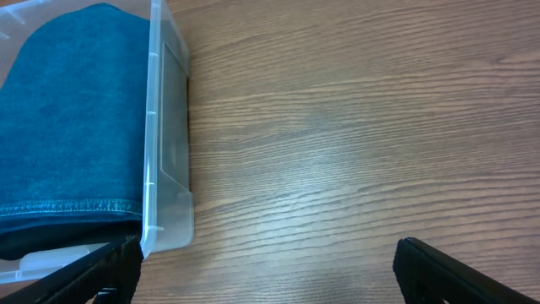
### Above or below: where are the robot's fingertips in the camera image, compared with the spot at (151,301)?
Above.

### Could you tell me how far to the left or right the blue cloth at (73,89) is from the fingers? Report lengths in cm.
24.3 cm to the left.

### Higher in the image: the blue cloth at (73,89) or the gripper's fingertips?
The blue cloth at (73,89).

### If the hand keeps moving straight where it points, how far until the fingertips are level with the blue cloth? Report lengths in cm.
Roughly 26.5 cm.

